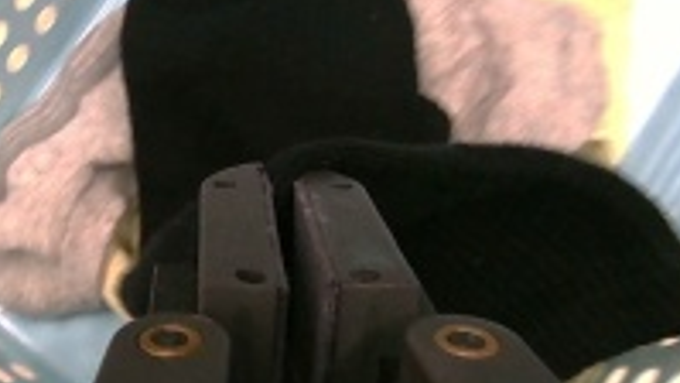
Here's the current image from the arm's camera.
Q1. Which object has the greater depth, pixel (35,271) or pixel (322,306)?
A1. pixel (35,271)

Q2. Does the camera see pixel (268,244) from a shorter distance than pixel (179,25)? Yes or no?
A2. yes

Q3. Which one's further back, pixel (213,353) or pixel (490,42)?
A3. pixel (490,42)

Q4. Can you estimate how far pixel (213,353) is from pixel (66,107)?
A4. roughly 17.9 centimeters

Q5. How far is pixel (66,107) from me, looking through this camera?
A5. roughly 22.9 centimeters

